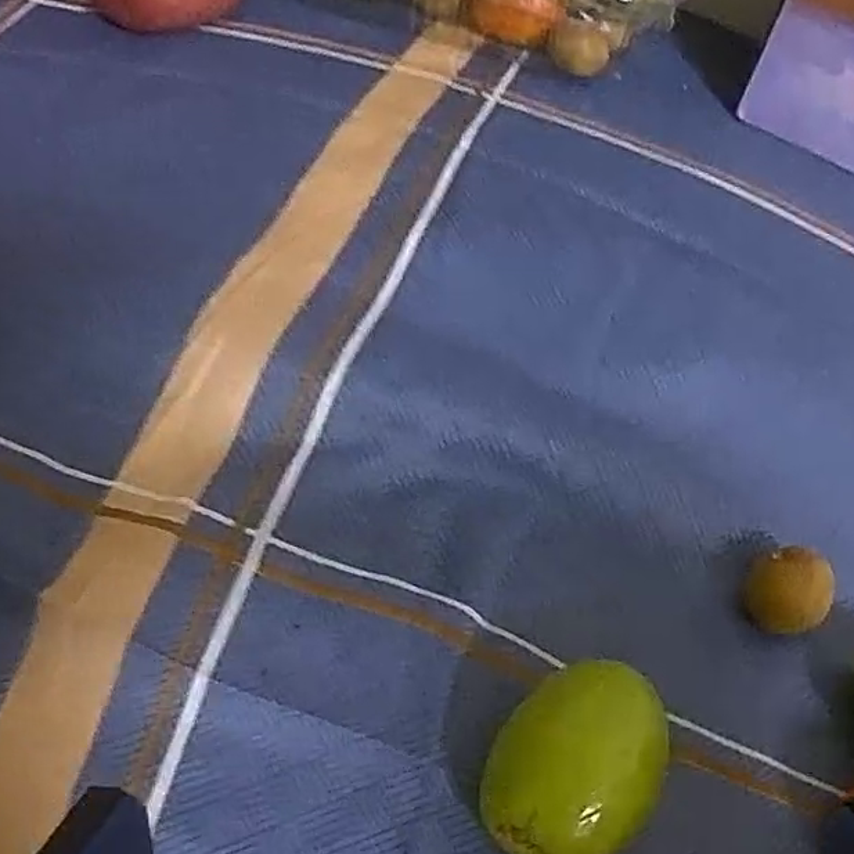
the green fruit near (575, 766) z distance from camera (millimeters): 173
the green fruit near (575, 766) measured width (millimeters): 49
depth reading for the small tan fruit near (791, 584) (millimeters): 220
